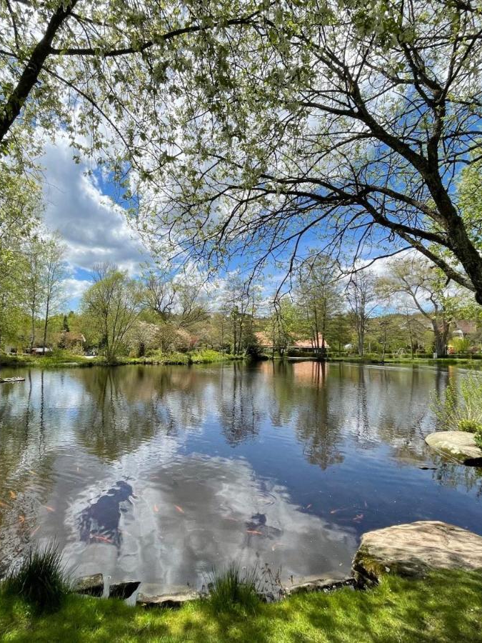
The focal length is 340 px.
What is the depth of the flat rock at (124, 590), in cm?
441.8
